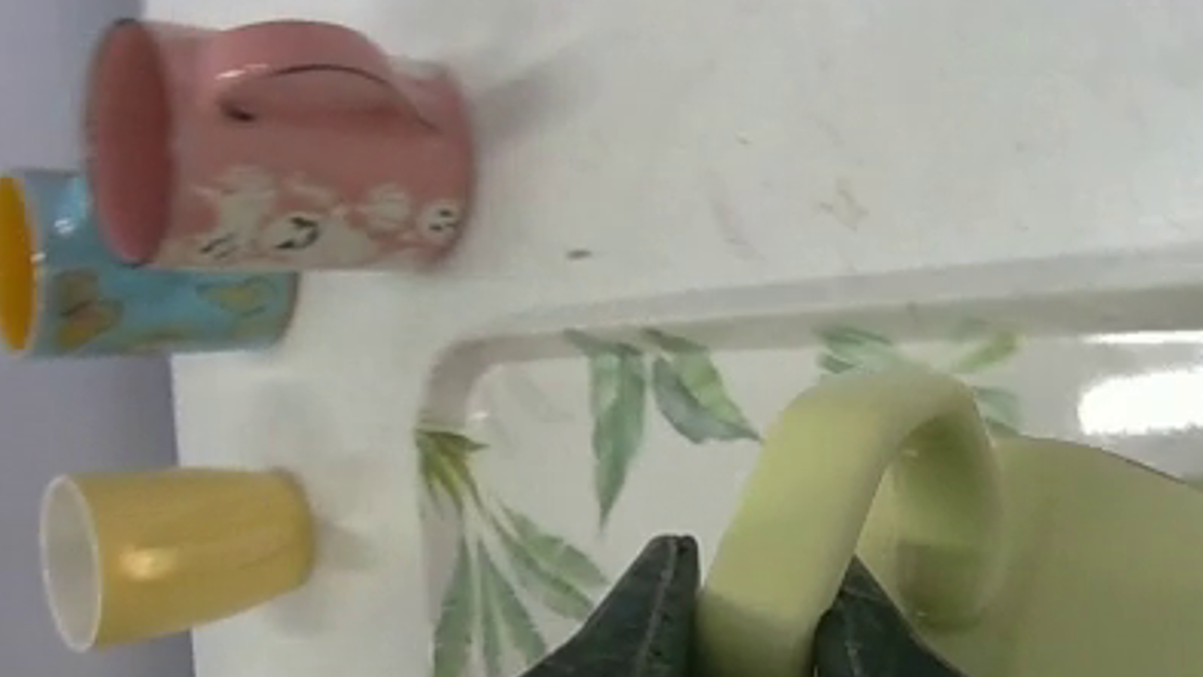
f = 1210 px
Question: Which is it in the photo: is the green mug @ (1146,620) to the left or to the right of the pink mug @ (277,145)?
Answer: Right.

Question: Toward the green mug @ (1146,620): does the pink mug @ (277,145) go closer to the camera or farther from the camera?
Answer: Closer.

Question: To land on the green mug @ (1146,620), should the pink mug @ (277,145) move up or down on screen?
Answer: Down.

